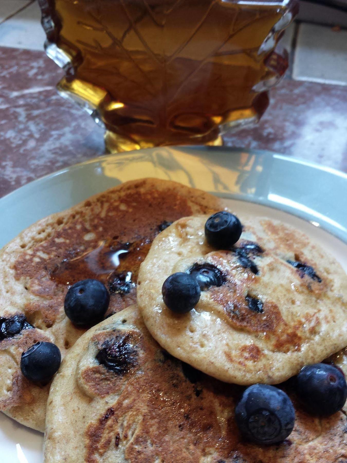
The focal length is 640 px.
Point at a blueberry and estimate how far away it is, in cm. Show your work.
Position in the image: (264, 414)
Edges: (245, 389), (284, 439)
Size in pixels = sqrt((284 - 245)^2 + (439 - 389)^2) = 63 px
Real size: about 1.6 cm
Depth = focal length * real size / size in pixels = 640 * 1.6 / 63 = 16.3 cm
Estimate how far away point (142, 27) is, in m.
0.218
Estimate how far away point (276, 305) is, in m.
0.186
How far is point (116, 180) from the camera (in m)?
0.240
